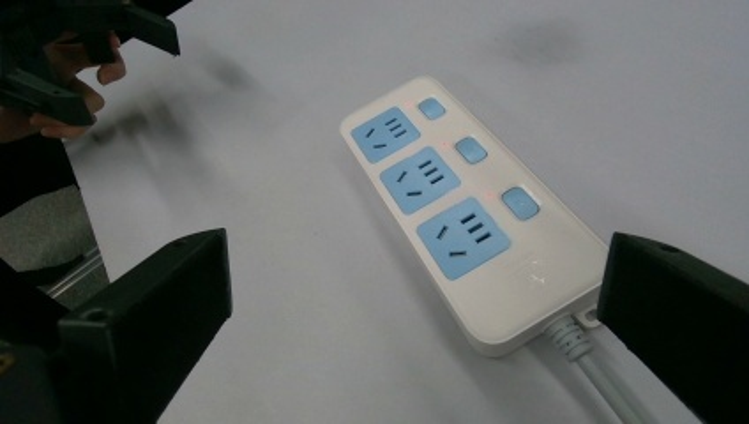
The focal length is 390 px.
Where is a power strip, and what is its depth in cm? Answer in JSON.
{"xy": [513, 257], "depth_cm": 17.1}
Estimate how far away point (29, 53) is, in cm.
25.7
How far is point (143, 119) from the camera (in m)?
0.376
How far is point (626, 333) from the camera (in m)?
0.084
